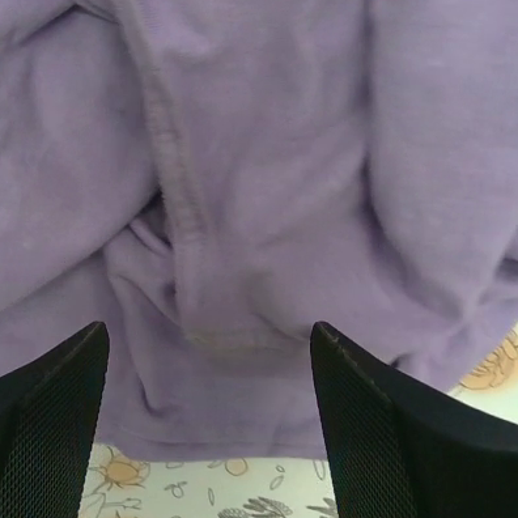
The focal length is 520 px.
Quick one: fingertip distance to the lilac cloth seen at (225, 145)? The lilac cloth seen at (225, 145) is 5.4 centimeters away.
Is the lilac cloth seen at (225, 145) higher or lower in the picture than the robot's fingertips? In the picture, the lilac cloth seen at (225, 145) appears higher than the robot's fingertips.
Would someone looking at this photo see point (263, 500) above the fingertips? No.
